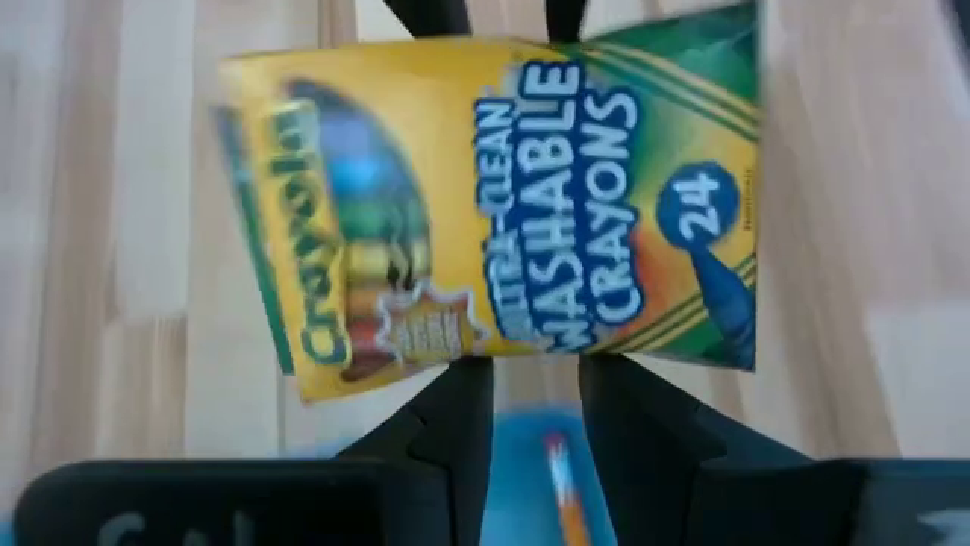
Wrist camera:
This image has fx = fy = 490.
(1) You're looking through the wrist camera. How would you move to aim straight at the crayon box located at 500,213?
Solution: Left 0.8 centimeters, then up 3.9 centimeters
